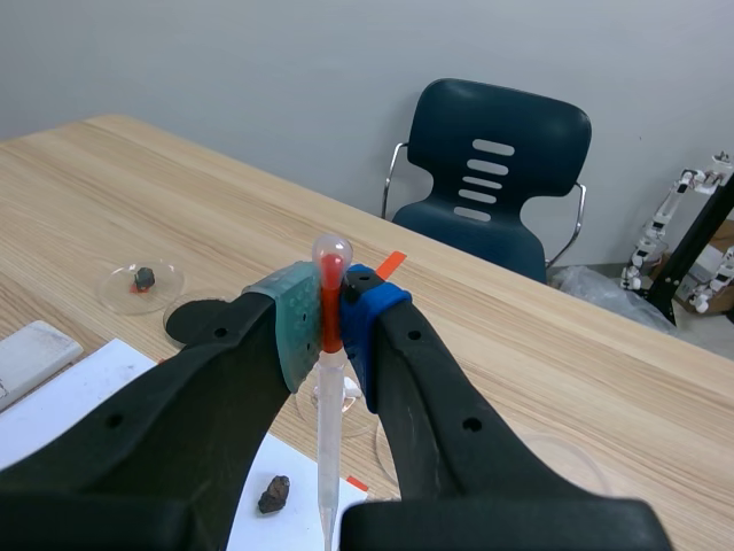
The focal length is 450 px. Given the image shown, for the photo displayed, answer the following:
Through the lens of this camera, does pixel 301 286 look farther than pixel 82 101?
No

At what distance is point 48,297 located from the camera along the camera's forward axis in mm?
486

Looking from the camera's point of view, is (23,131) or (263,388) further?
(23,131)

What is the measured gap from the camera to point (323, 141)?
1218mm

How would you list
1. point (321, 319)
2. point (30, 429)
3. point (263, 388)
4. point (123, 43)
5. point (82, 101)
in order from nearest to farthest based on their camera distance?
point (263, 388), point (321, 319), point (30, 429), point (123, 43), point (82, 101)

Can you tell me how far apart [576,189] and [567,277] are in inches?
20.65

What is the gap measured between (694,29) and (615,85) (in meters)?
0.208

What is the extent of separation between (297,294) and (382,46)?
1113 mm

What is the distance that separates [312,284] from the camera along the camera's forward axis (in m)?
0.115

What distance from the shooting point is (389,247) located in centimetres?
65.0

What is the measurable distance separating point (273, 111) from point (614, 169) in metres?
1.029

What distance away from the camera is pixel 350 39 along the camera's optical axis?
1057 mm

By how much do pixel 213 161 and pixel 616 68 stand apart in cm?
104.5

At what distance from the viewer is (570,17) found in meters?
1.066

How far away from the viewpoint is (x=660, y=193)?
4.746ft

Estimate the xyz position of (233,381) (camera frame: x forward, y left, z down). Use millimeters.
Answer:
(82, 26, 20)

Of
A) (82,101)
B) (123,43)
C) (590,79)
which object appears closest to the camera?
(123,43)

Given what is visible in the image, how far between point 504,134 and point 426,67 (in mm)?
258

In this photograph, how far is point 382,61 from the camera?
1.096m

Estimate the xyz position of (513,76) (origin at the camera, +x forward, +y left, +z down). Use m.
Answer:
(1.148, -0.358, -0.507)

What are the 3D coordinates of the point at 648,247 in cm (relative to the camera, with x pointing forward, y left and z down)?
(156.9, -96.8, -9.1)

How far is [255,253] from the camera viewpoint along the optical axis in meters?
0.597

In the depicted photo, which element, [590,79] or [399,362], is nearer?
[399,362]
